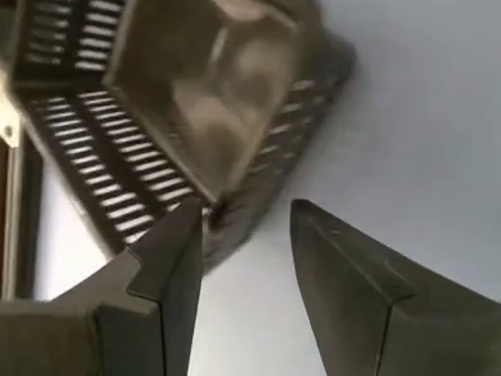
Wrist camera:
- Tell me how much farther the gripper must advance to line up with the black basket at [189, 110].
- I'd say 7.1 centimetres.
